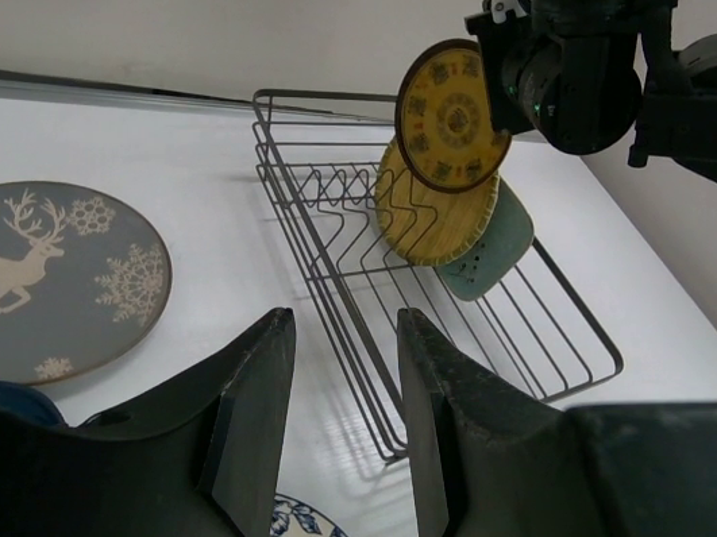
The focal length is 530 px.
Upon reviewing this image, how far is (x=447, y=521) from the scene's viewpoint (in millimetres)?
68

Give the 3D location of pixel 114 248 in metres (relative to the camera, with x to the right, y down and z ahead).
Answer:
(-0.227, -0.018, 0.490)

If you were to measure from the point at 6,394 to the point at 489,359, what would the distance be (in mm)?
442

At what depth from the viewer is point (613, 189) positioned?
0.965m

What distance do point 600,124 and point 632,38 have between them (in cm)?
4.6

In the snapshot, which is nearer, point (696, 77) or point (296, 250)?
point (696, 77)

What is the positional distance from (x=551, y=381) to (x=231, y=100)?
0.542 meters

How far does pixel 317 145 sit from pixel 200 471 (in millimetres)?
673

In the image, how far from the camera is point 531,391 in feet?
1.874

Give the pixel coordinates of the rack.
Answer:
[334, 265]

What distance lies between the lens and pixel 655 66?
0.837 ft

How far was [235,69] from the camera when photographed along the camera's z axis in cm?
68.9

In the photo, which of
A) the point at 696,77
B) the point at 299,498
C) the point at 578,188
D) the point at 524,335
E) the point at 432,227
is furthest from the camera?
the point at 578,188

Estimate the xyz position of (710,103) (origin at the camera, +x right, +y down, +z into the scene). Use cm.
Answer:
(17.0, -8.0, 24.9)

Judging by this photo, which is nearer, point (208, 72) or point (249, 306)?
point (249, 306)

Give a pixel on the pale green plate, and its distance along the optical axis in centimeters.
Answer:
(489, 248), 54.1 centimeters

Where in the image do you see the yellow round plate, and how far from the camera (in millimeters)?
[435, 217], 569 millimeters

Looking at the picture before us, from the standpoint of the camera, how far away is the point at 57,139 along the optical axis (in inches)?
22.10

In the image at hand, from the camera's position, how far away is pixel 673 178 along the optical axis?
2.832 ft

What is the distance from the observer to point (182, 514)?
0.063m
